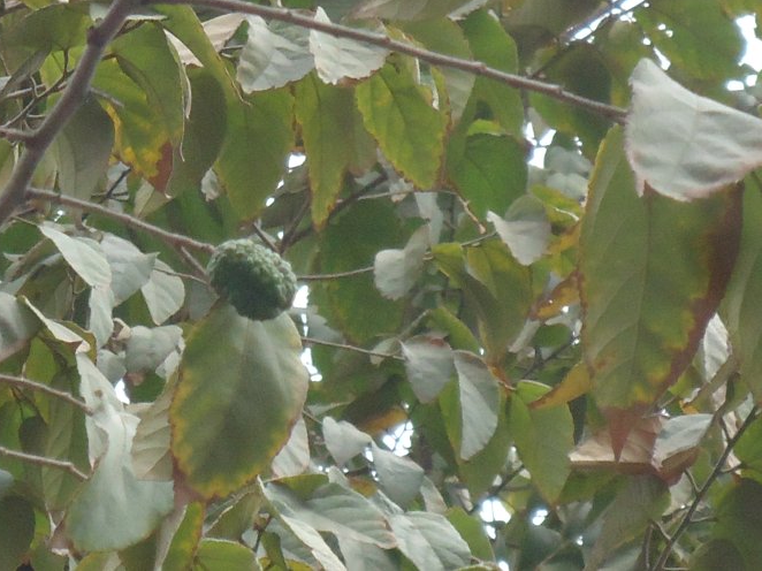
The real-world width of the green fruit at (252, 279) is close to 33 millimeters.
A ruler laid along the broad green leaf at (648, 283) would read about 97 millimeters.
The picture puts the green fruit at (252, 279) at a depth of 685 millimeters.
